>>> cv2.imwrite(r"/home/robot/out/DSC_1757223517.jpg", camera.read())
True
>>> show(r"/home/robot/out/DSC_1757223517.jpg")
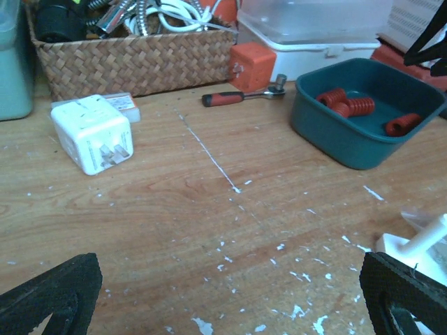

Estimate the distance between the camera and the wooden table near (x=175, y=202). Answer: ~27.9 centimeters
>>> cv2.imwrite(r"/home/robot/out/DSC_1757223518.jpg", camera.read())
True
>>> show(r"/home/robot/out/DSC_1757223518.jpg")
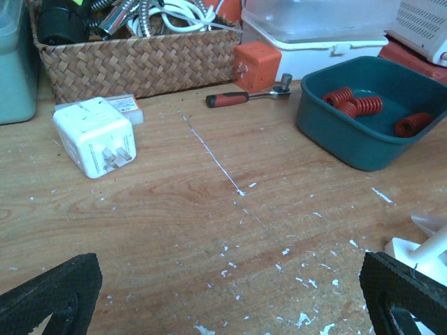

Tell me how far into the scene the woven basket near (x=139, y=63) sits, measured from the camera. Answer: ~35.2 centimeters
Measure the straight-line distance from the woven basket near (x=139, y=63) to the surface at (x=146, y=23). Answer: ~5.4 centimeters
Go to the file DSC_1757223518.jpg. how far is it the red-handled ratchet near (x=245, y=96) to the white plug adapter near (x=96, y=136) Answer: ~23.6 centimeters
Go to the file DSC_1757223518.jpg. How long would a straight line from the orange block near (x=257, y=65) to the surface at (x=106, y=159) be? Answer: ~26.5 centimeters
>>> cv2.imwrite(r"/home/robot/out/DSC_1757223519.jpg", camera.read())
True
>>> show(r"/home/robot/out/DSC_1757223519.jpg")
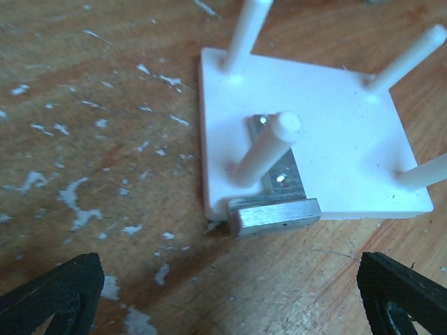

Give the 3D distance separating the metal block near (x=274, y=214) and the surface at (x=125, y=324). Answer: ~8.7 centimeters
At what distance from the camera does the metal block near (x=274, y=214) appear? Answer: ~13.0 centimeters
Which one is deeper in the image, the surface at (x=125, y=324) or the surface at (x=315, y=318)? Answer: The surface at (x=315, y=318)
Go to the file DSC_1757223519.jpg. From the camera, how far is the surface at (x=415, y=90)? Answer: ~26.6 centimeters
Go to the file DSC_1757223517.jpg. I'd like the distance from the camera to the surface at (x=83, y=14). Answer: ~33.1 centimeters
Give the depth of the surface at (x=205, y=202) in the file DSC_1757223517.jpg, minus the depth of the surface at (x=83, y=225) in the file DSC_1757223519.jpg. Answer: 14.7 centimeters
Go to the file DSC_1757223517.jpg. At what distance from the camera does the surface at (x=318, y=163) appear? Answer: ~35.8 centimeters
